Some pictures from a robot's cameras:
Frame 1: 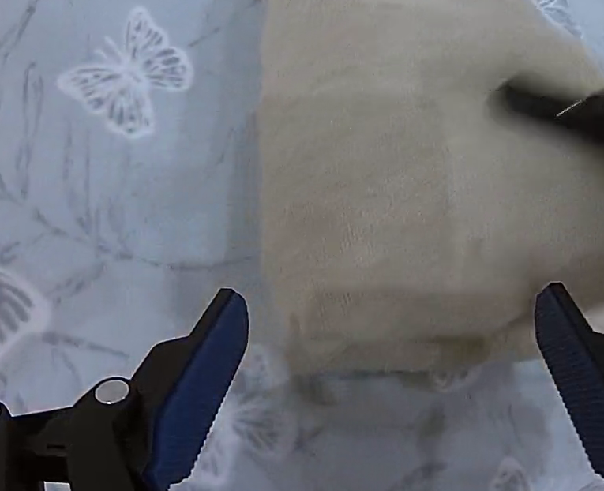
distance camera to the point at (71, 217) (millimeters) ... 211
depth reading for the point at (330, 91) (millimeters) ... 192
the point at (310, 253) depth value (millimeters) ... 181
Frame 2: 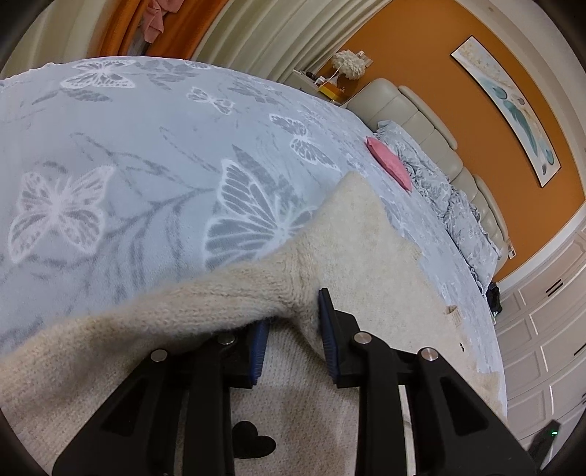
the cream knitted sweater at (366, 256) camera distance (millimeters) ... 193
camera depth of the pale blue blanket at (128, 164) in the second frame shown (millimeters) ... 106
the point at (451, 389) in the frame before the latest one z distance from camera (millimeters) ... 255
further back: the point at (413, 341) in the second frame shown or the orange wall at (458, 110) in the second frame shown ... orange wall at (458, 110) in the second frame shown
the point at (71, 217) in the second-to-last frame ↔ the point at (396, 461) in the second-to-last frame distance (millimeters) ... 200
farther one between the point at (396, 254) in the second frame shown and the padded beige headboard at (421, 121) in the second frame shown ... padded beige headboard at (421, 121) in the second frame shown
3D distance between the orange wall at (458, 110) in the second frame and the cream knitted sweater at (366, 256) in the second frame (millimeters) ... 1979
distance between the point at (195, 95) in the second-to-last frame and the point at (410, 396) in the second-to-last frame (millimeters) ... 195
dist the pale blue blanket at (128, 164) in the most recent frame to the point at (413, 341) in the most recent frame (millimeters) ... 276
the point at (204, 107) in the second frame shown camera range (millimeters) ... 194
